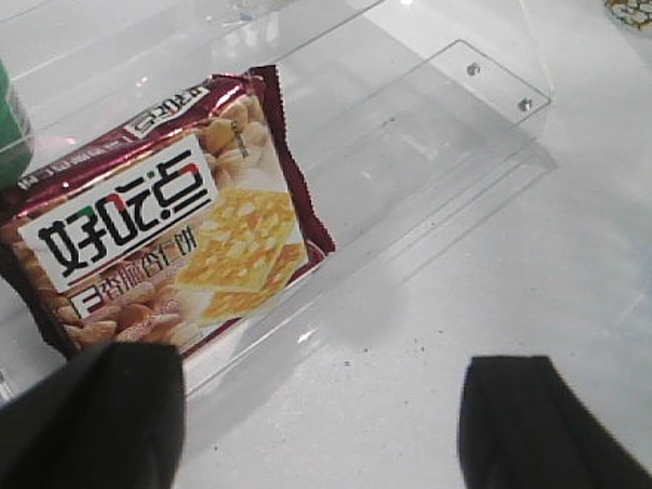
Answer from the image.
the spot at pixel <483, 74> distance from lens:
505 millimetres.
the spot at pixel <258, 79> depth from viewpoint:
329 millimetres.
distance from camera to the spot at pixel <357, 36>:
534 millimetres.
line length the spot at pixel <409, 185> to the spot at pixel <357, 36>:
146 millimetres.
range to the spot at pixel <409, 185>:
452 millimetres.
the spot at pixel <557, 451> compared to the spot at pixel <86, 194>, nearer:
The spot at pixel <557, 451>.
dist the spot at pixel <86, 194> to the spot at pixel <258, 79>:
93 millimetres.
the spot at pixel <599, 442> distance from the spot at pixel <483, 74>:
445 millimetres.
